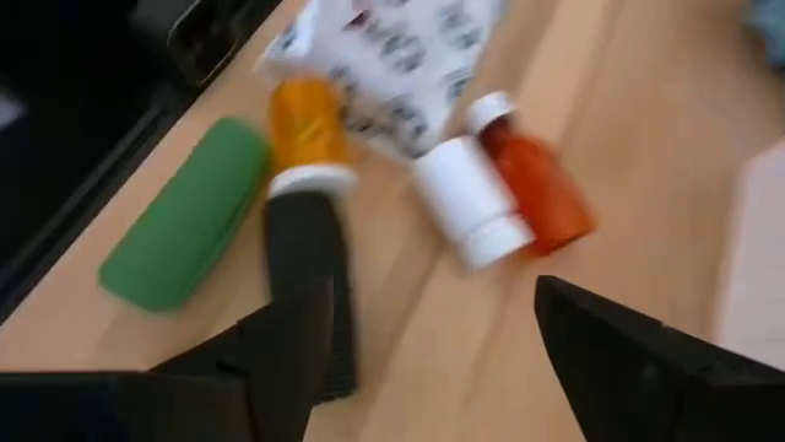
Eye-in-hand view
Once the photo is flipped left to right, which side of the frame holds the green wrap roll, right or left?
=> Right
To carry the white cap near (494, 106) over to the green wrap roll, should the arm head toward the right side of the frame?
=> No
